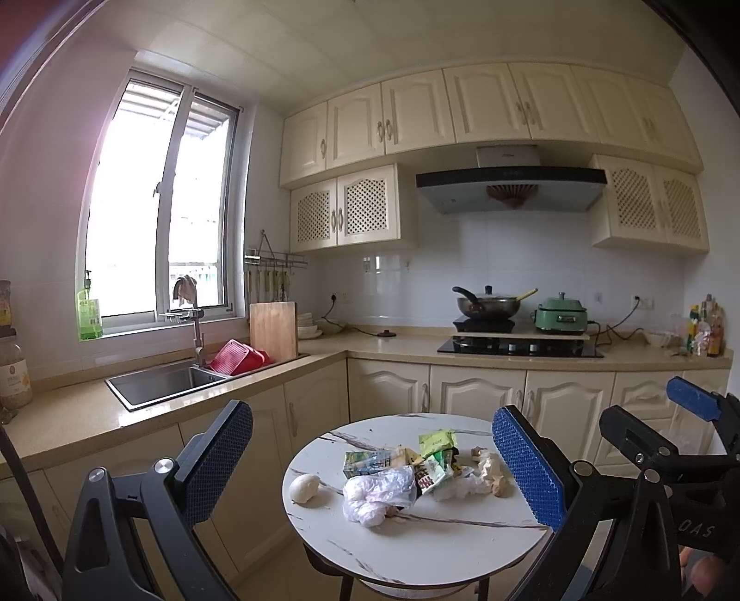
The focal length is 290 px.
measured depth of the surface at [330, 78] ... 117.5 centimeters
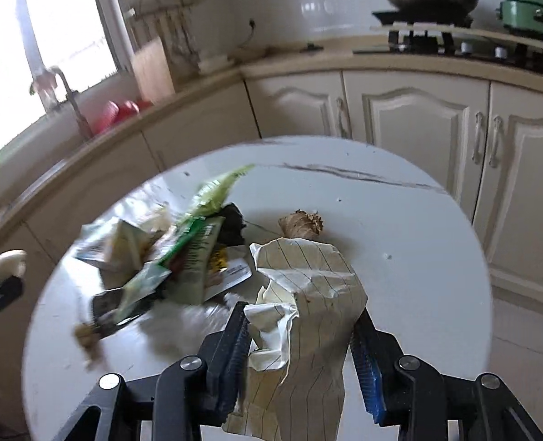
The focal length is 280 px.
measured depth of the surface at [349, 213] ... 26.4 centimeters
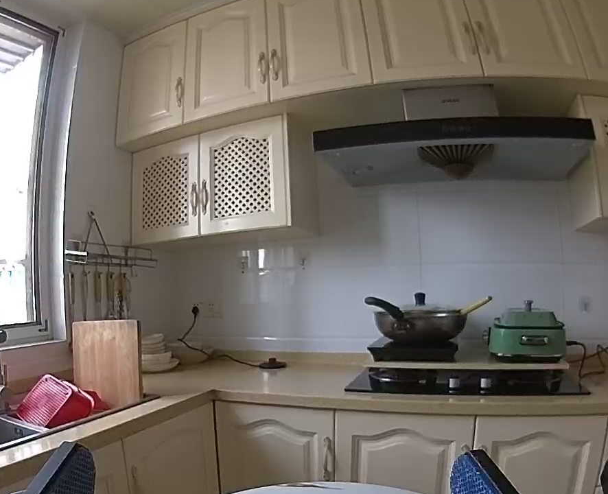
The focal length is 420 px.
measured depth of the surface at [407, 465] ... 120.1 centimeters
